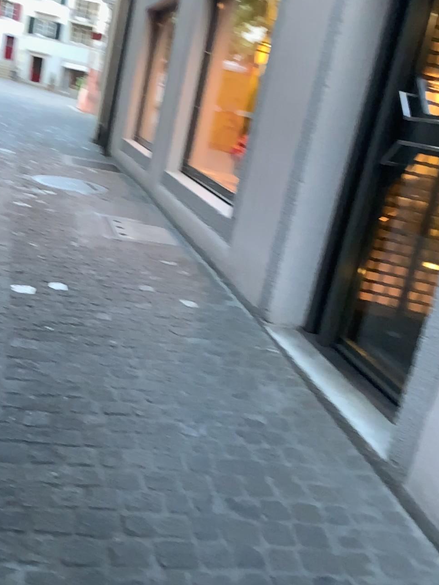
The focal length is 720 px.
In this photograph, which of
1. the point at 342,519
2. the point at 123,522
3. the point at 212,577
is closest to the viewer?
the point at 212,577

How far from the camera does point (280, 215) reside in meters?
3.76

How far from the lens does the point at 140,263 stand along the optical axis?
465 cm

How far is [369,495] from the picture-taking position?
2.35m

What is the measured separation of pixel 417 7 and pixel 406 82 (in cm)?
32

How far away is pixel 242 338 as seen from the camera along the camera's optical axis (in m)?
3.58

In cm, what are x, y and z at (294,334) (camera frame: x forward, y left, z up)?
(365, -37, -21)

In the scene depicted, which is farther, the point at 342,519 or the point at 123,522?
the point at 342,519

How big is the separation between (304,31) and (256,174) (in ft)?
2.84

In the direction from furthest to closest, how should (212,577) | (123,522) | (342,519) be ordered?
(342,519)
(123,522)
(212,577)

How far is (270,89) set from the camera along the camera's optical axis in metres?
4.38

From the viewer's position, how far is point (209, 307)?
3969 millimetres

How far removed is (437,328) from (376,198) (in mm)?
1209

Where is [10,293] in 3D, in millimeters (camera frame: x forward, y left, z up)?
(3567, 1041, -7)

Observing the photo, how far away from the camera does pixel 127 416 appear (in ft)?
8.31

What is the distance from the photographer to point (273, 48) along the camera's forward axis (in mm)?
4466

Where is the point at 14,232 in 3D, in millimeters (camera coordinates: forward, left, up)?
(4799, 1380, 404)

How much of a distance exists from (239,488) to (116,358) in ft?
3.21

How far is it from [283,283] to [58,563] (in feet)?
7.14

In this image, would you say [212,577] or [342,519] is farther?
[342,519]

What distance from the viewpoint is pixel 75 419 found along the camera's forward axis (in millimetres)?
2436

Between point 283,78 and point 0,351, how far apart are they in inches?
90.2
